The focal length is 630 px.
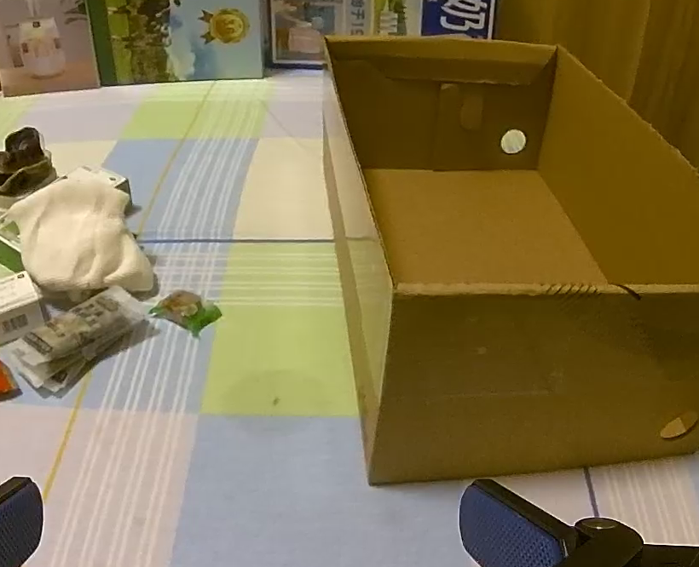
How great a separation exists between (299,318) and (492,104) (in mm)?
271

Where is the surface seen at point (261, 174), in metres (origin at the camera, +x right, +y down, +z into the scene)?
(-0.077, -0.097, 0.561)

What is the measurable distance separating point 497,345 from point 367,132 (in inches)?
12.95

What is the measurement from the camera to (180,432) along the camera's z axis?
339 millimetres

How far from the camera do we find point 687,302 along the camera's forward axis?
0.849 ft

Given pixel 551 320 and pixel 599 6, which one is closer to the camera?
pixel 551 320

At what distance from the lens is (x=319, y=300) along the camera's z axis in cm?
43.6

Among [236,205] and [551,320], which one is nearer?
[551,320]

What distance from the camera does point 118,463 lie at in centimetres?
31.7

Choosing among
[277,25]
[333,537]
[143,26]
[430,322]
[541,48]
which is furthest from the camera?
[277,25]

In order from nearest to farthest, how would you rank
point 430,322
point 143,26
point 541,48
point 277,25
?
point 430,322, point 541,48, point 143,26, point 277,25

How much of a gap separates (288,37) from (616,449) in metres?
0.611

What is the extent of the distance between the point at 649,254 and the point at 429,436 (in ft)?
0.724

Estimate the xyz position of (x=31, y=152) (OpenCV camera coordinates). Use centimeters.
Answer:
(-25.9, -11.3, 47.5)

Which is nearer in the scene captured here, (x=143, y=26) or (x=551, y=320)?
(x=551, y=320)

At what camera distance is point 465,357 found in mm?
264

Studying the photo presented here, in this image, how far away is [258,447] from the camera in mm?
334

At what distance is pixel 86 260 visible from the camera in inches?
15.78

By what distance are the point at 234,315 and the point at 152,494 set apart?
0.477 ft

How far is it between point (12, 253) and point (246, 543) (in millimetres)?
288

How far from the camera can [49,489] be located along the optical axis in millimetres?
299

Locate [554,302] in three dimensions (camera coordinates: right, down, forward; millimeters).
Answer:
(84, 7, 250)

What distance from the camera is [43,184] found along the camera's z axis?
49.3 cm
